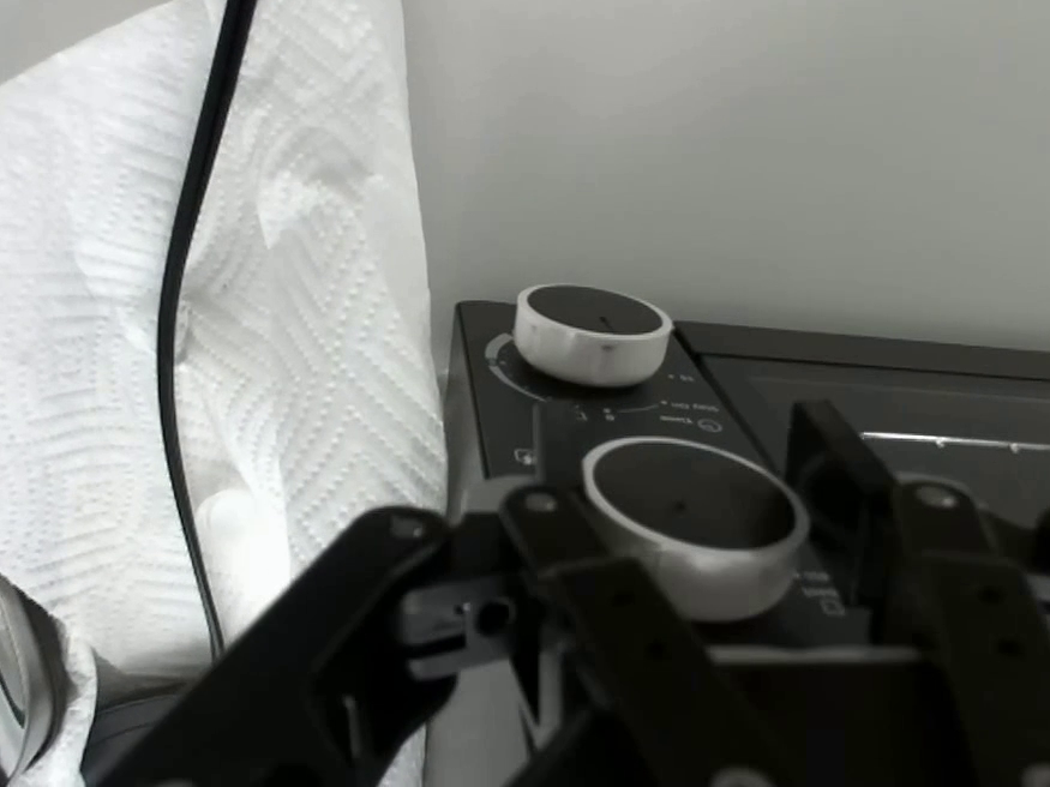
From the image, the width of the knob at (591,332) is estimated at 0.040 metres.
